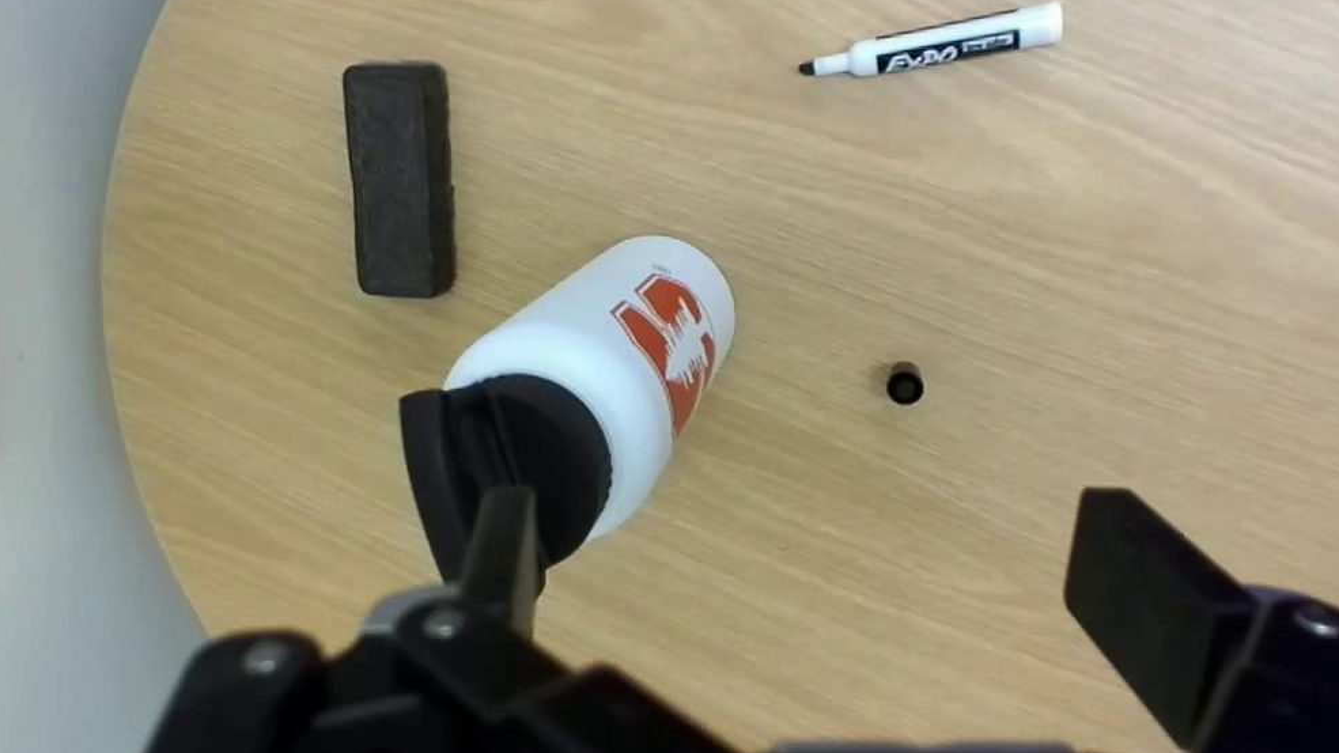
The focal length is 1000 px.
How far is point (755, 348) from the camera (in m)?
0.55
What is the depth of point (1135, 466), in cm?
51.9
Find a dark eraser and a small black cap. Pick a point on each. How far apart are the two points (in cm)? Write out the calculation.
Dark eraser: pixel (396, 180), depth ≈ 54.6 cm
Small black cap: pixel (904, 382), depth ≈ 51.5 cm
Difference in the image plane ≈ 29.2 cm
Depth difference = 54.6 − 51.5 = 3.1 cm
Distance = √(difference in the image plane² + depth difference²) = √(29.2² + 3.1²) = 29.4 cm
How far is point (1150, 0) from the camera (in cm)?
45.0
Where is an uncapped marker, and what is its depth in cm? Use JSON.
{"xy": [935, 44], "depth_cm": 46.3}
